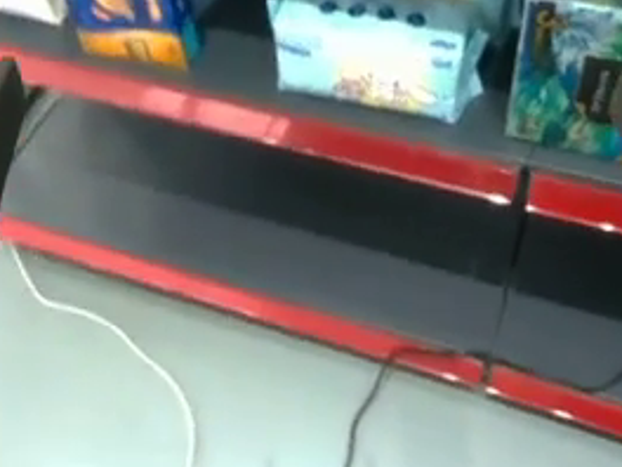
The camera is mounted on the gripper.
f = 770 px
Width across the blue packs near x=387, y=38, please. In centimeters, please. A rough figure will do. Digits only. 10
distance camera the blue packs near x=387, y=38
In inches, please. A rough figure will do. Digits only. 30
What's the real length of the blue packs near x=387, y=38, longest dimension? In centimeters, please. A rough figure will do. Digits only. 21
